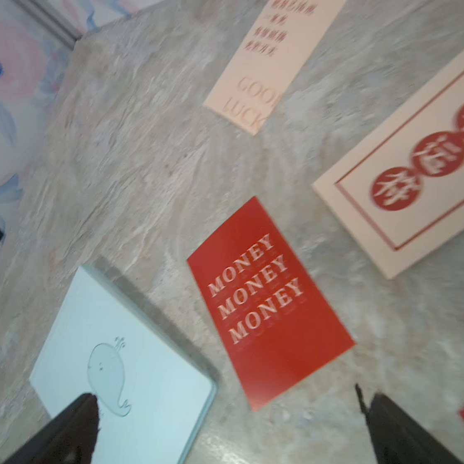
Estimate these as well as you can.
Measure the width of the red card near (281,329) from the image. (in centimeters)
=> 9.2 cm.
Need to know how long the red card near (281,329) is before moving on. (in centimeters)
=> 14.3 cm.
If I'm looking through this camera, how far away is the pale blue album near (107,354) (centimeters)?
=> 29.2 cm.
